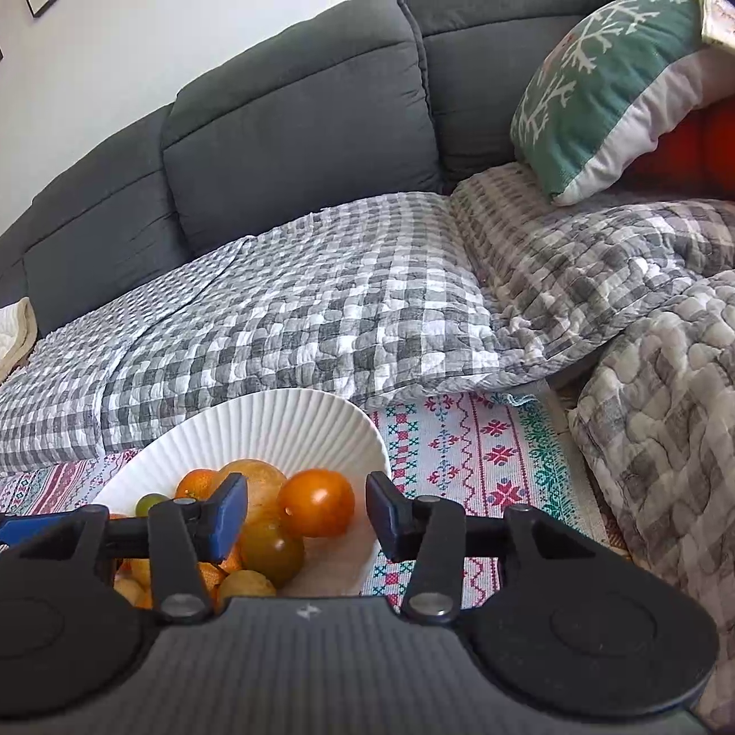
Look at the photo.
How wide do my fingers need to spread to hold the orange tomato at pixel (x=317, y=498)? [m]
0.03 metres.
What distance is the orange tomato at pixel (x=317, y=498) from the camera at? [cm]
17 centimetres.
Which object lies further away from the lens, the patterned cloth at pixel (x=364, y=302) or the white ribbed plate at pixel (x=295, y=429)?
The patterned cloth.
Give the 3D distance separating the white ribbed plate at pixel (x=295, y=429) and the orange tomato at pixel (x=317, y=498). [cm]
9 centimetres.
